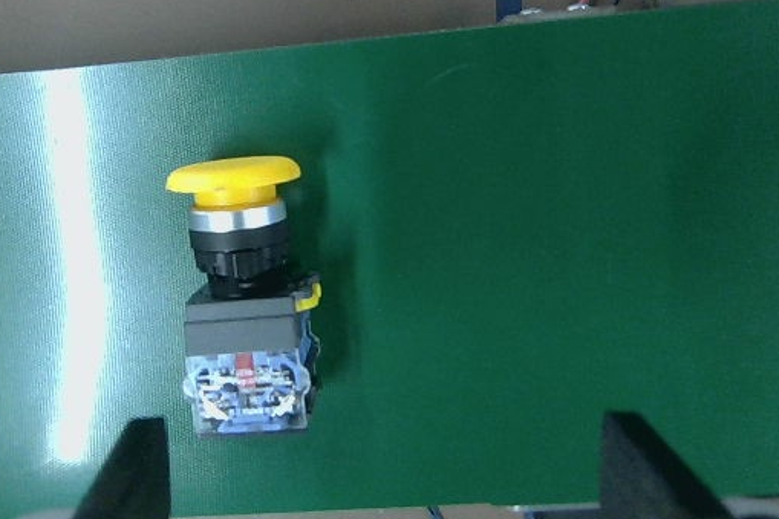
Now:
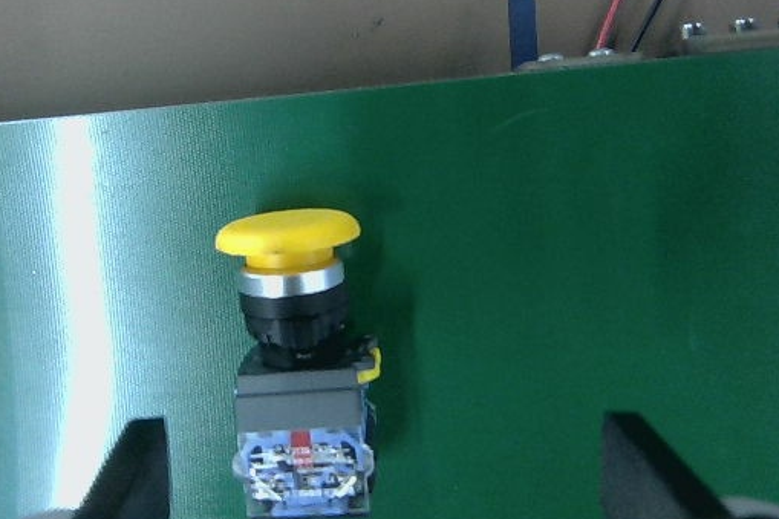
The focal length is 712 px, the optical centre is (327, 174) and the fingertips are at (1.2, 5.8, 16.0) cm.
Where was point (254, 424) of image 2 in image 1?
[202, 349]
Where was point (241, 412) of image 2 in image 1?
[190, 338]
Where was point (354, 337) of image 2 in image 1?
[299, 273]
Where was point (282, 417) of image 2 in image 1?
[227, 342]
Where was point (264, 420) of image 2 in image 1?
[210, 345]
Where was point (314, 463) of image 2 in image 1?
[256, 383]
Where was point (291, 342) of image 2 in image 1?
[234, 272]
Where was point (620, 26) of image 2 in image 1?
out of view
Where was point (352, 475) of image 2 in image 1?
[291, 395]
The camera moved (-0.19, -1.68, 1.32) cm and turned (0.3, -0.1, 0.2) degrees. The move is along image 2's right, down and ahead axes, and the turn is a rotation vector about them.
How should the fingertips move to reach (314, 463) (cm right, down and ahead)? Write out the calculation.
In image 1: (256, 383)
Lens distortion: small
With the camera's turn undone = (256, 383) rotated by (-0.3, 0.1, -0.2) degrees = (258, 387)
Disparity in y = 387 − 463 = -76 px
Pixels from centre = 387 − 174 = 213 px
Depth = (focal length × move down − pixels from centre × move ahead) ÷ disparity = (712 × (-1.68) − 213 × 1.32) ÷ (-76) = (-1196.16 − 281.16) ÷ (-76) = -1477.32 ÷ (-76) = 19.4 cm
Right of the camera = (x − centre x) × depth ÷ focal length = (314 − 327) × 19.4 ÷ 712 = -0.4 cm
Down from the camera = (y − centre y) × depth ÷ focal length = (463 − 174) × 19.4 ÷ 712 = 7.9 cm
From the fingertips = (right, down, depth) − fingertips = (-0.4, 7.9, 19.4) − (1.2, 5.8, 16.0) = (-1.6, 2.1, 3.4) cm
Would the fingertips close on that exact spot? no
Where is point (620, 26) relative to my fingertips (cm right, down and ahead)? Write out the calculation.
In image 1: out of view, so can't triangulate
Depth ≈ 27.2 cm
Right of the camera = (x − centre x) × depth ÷ focal length = (620 − 327) × 27.2 ÷ 712 = 11.2 cm
Down from the camera = (y − centre y) × depth ÷ focal length = (26 − 174) × 27.2 ÷ 712 = -5.7 cm
From the fingertips = (right, down, depth) − fingertips = (11.2, -5.7, 27.2) − (1.2, 5.8, 16.0) = (10.0, -11.5, 11.2) cm
Would the fingertips close on that exact spot? no
